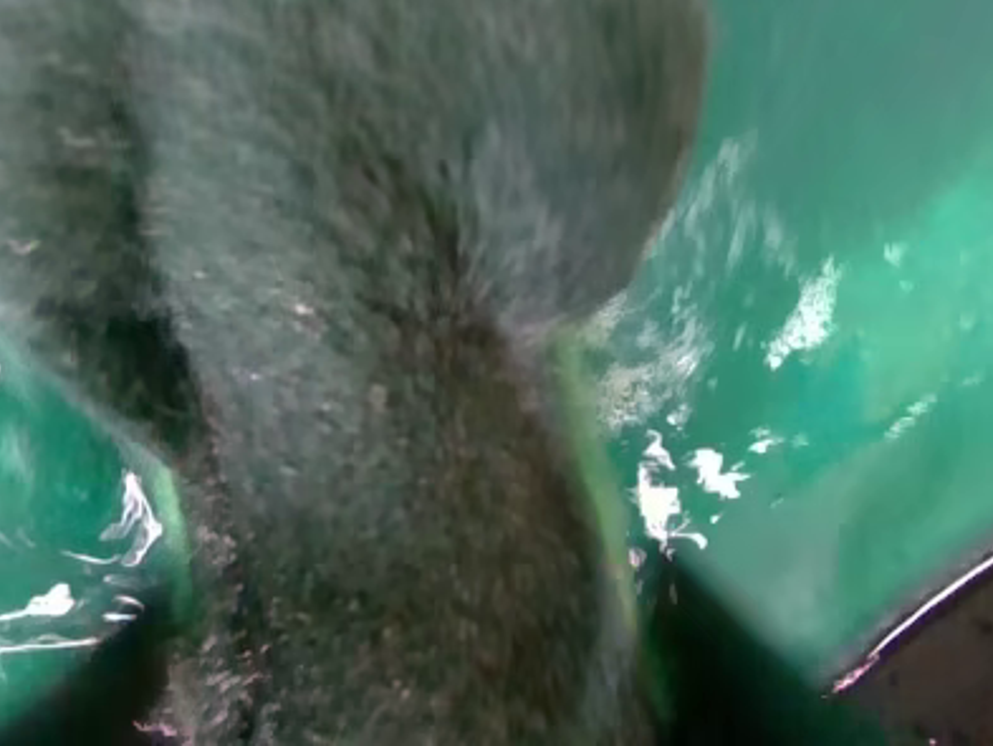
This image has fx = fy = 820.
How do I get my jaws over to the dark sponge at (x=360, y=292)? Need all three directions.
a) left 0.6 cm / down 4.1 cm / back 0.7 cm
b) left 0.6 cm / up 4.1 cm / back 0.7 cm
b
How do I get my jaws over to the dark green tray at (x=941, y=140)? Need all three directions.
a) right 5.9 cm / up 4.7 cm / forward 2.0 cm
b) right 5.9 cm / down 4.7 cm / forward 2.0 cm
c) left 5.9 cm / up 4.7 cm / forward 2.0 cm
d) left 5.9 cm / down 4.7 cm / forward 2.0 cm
a
